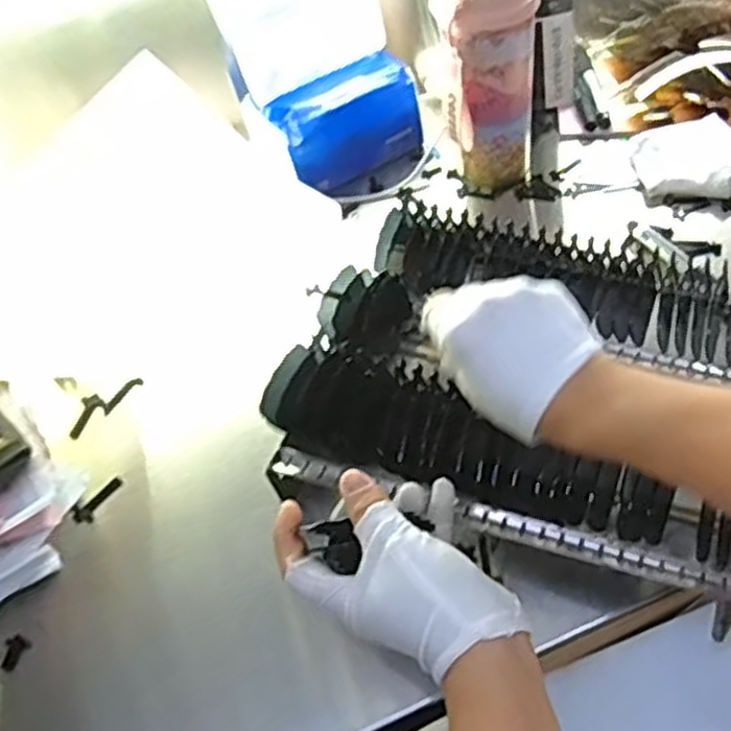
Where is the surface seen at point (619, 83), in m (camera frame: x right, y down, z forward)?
(0.276, -0.301, 0.817)

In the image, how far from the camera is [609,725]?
1.560ft

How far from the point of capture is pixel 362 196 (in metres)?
0.765

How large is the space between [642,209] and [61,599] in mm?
565

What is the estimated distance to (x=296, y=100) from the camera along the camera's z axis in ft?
2.435

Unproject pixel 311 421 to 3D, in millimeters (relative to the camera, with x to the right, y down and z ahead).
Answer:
(-28, 36, 509)

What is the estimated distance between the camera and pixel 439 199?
2.542 ft

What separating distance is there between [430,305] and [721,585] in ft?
0.770

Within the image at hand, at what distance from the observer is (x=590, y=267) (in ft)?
1.871

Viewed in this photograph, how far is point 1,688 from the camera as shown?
545 millimetres

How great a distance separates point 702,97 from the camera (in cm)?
74.3

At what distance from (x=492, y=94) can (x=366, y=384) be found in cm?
31.8

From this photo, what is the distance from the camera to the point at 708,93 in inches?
29.89

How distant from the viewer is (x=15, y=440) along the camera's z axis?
64.1 centimetres

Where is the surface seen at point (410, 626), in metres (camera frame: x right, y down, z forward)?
(0.025, 0.128, 0.386)
